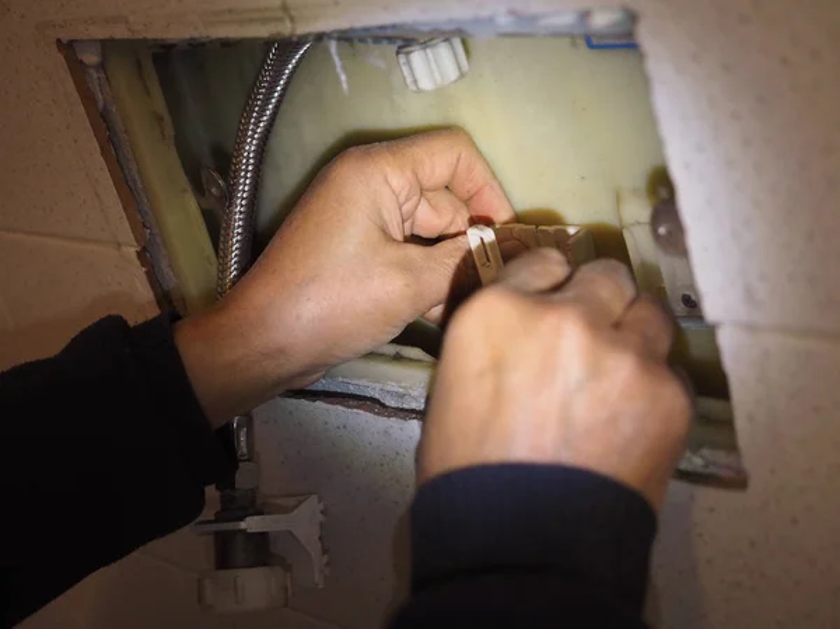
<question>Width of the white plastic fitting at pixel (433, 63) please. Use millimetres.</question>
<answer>29 millimetres</answer>
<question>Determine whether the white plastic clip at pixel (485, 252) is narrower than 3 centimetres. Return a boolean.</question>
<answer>true</answer>
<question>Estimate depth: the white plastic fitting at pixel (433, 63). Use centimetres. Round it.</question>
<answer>50 centimetres</answer>
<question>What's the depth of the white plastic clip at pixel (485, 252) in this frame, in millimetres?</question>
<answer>496 millimetres</answer>
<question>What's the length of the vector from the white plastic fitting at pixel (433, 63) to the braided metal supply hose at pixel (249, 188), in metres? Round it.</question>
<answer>0.12 metres</answer>
